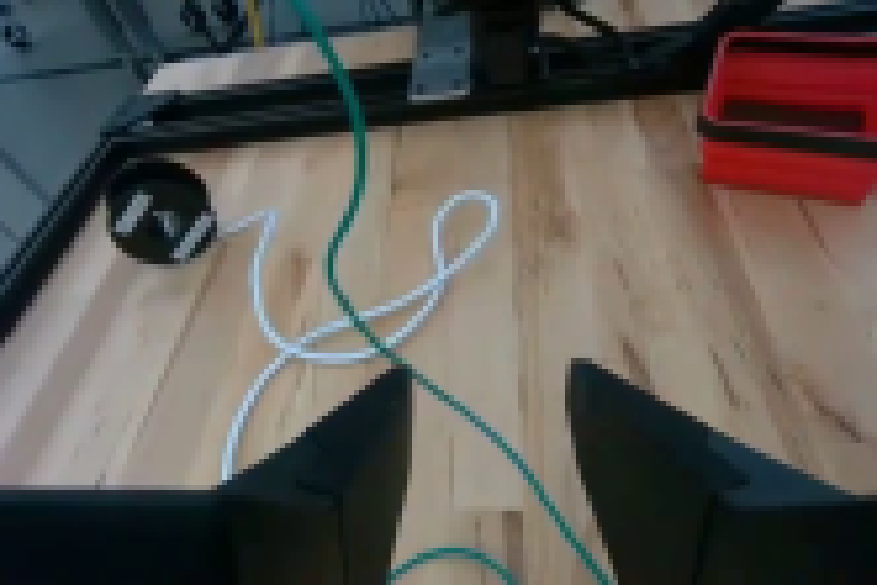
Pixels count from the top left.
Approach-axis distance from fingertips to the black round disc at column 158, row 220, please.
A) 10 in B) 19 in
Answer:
A)
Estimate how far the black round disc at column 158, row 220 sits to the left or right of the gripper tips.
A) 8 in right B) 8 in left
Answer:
B)
